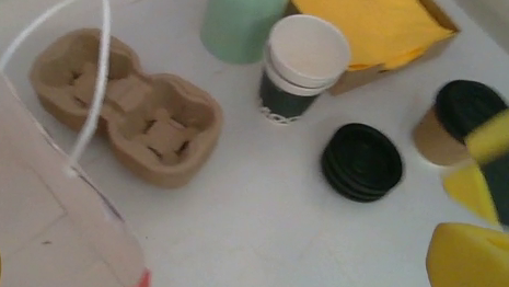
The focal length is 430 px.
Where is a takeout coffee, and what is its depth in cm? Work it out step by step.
Location: (455, 122)
Edge pixels: (426, 158), (484, 84)
Size in the image = √((484 − 426)² + (158 − 84)²) = 94 px
Real size ≈ 11.2 cm
Depth = focal length × real size ÷ size in the image = 430 × 11.2 ÷ 94 = 51.2 cm
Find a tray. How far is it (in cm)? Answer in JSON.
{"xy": [369, 11], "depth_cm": 63.6}
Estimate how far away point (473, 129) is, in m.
0.462
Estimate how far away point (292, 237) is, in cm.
48.3
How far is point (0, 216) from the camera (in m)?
0.460
